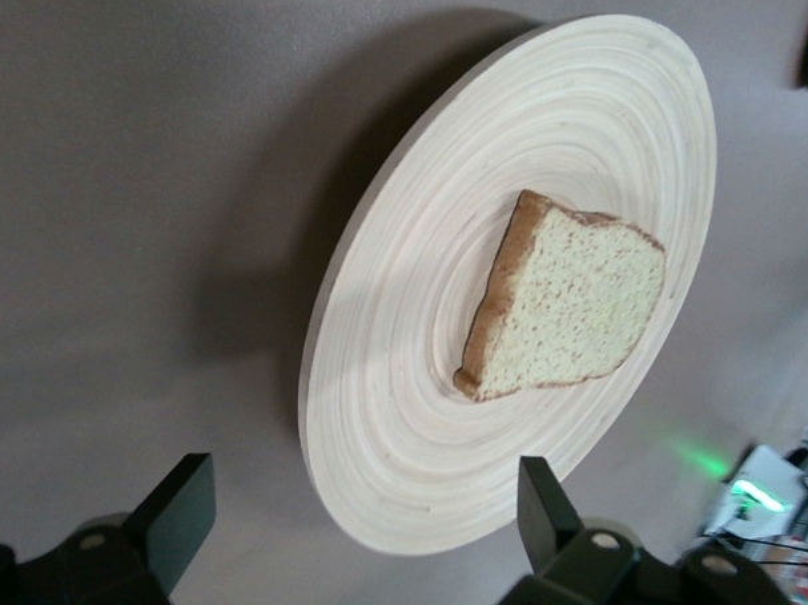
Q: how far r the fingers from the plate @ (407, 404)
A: 0.111 m
